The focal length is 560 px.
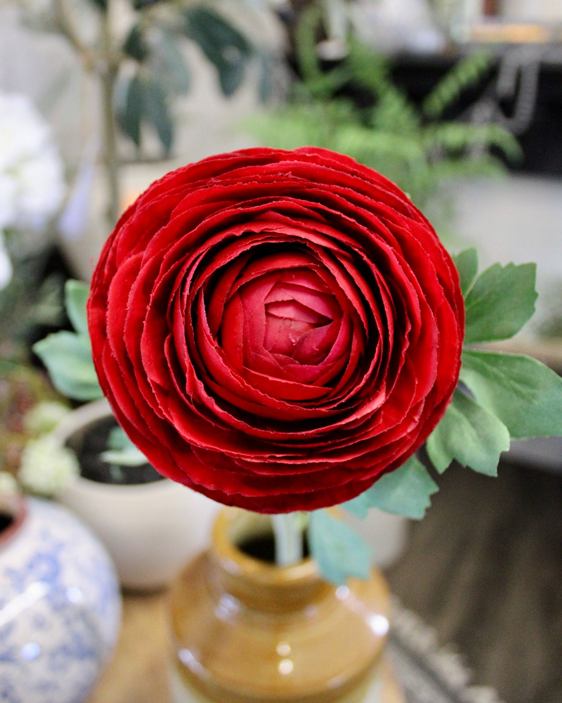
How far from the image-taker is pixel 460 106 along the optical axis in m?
1.70

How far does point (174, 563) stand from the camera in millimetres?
494

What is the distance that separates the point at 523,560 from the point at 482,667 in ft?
0.94

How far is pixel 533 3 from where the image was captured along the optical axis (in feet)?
6.35

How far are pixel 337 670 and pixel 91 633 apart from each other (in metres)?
0.16

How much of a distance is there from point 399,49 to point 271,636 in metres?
1.79

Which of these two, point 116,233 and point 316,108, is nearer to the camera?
point 116,233

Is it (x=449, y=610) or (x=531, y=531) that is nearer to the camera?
(x=449, y=610)

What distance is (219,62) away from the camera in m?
0.61

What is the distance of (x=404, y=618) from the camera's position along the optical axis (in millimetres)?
1010

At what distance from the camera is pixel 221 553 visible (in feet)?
1.14

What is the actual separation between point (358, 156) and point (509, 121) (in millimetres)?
913

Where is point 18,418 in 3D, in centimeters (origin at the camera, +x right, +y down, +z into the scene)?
(-28, 7, 61)

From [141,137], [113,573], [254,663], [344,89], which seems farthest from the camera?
[344,89]

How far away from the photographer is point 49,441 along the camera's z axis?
19.6 inches

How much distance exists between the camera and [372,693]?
1.20ft

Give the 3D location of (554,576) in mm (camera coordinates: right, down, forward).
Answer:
(542, 445, 1112)

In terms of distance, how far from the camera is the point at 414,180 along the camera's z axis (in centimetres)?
104

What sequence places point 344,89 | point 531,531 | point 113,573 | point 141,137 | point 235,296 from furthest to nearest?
1. point 344,89
2. point 531,531
3. point 141,137
4. point 113,573
5. point 235,296

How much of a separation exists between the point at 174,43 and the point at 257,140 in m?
0.61

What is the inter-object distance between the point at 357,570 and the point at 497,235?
180cm

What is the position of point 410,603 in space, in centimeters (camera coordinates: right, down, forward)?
(24, 47, 104)

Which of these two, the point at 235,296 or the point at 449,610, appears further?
the point at 449,610
